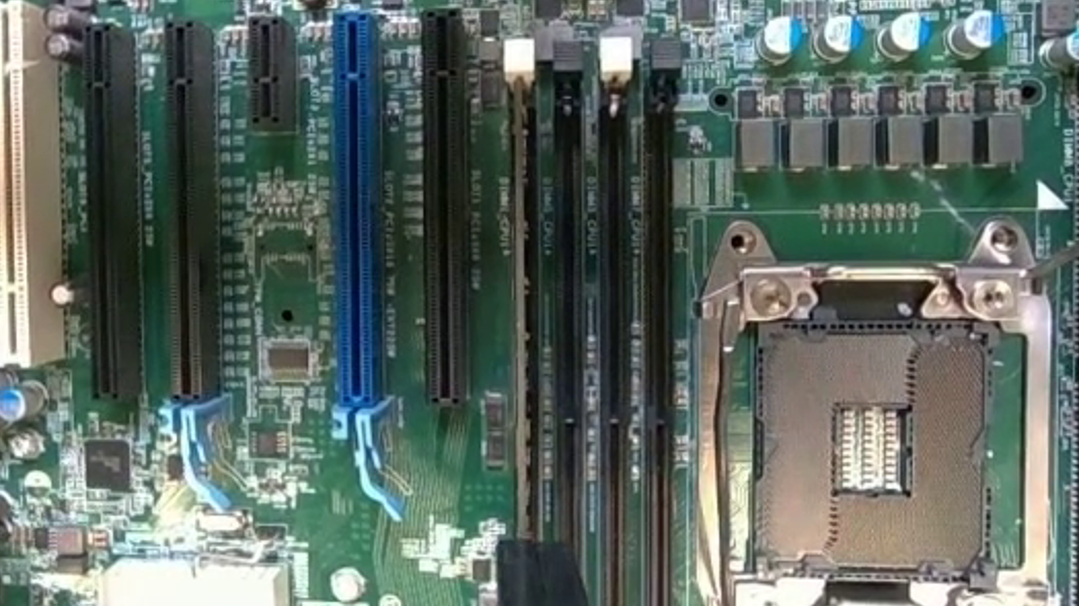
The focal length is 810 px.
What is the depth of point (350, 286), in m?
0.186
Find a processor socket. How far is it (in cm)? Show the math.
Position in the image: (876, 446)
Edge pixels: (871, 576), (874, 325)
Apparent size = √((874 - 871)² + (576 - 325)²) = 251 px
Physical size ≈ 5.7 cm
Depth = focal length · physical size / apparent size = 810 · 5.7 / 251 = 18.4 cm
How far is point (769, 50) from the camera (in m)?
0.176
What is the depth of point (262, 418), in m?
0.198
